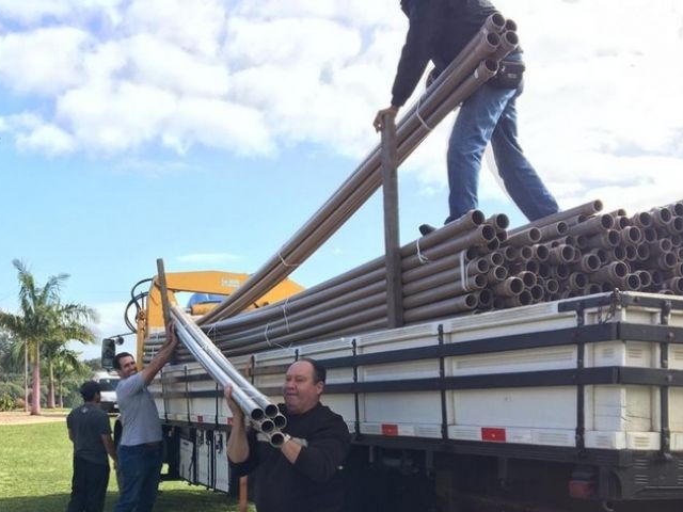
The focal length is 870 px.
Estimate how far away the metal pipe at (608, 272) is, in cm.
419.1
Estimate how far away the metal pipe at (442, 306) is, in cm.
444.1
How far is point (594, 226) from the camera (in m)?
4.211
